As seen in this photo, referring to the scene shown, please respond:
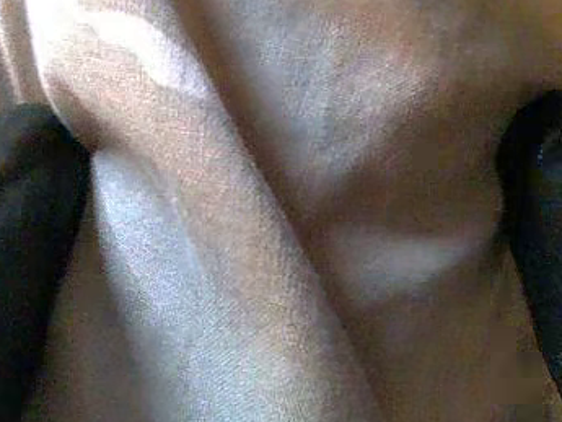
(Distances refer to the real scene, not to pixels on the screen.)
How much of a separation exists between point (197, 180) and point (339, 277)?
0.022 metres

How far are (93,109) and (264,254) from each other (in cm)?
2.7

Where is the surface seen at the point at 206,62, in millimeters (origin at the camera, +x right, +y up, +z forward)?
(-9, 17, 76)

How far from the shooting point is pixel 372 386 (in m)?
0.083

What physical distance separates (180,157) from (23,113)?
0.91 inches

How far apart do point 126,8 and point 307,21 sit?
2.0cm

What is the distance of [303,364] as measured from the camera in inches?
2.75

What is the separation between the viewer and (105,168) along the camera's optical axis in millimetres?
82

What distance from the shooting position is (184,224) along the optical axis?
0.248 feet

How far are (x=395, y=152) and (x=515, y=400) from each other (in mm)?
46

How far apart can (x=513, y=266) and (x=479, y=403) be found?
0.067 feet

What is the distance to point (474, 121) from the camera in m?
0.082

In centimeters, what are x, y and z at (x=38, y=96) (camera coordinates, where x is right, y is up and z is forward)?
(-3.2, 1.5, 8.5)

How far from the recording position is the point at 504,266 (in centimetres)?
9.2

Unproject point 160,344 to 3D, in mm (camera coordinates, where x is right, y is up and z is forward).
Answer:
(-14, -16, 78)

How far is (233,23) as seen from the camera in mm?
75

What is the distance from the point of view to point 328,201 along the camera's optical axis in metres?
0.079

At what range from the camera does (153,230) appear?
0.256ft
